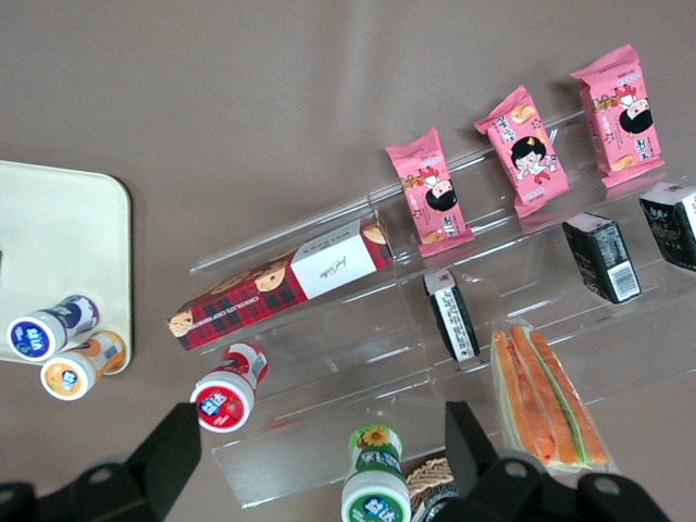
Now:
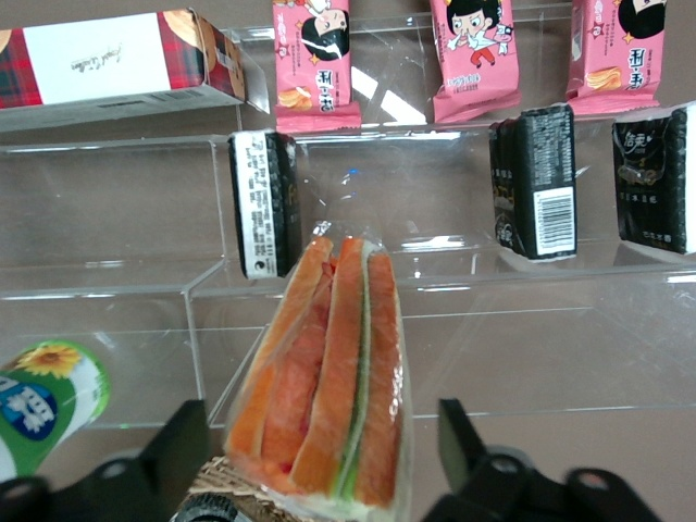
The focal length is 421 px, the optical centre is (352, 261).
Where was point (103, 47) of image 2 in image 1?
[335, 260]
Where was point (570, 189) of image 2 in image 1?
[627, 262]
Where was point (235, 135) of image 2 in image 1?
[434, 293]
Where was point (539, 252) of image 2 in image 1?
[620, 299]
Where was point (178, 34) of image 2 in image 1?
[374, 241]
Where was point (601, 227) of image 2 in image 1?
[650, 245]
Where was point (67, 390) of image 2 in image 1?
[394, 449]
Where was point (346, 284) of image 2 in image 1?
[527, 357]
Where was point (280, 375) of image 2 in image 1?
[527, 418]
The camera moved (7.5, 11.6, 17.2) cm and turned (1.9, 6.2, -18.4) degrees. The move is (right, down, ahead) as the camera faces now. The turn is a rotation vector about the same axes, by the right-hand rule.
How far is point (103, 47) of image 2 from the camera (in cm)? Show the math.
Match in image 1: (335, 260)
Lens distortion: small
Without the rotation = (335, 260) rotated by (-1.9, -6.2, 18.4) degrees = (289, 261)
Parallax in y = 261 - 47 = 214 px
Pixels from centre = 261 - 261 = 0 px
Depth = (focal length * move down - pixels from centre * move ahead) / parallax = (421 * 11.6 - 0 * 17.2) / 214 = (4883.6 - 0) / 214 = 4883.6 / 214 = 22.8 cm
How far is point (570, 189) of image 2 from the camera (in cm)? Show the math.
Match in image 1: (627, 262)
Lens distortion: small
Without the rotation = (627, 262) rotated by (-1.9, -6.2, 18.4) degrees = (552, 350)
Parallax in y = 350 - 189 = 161 px
Pixels from centre = 350 - 261 = 89 px
Depth = (focal length * move down - pixels from centre * move ahead) / parallax = (421 * 11.6 - 89 * 17.2) / 161 = (4883.6 - 1530.8) / 161 = 3352.8 / 161 = 20.8 cm
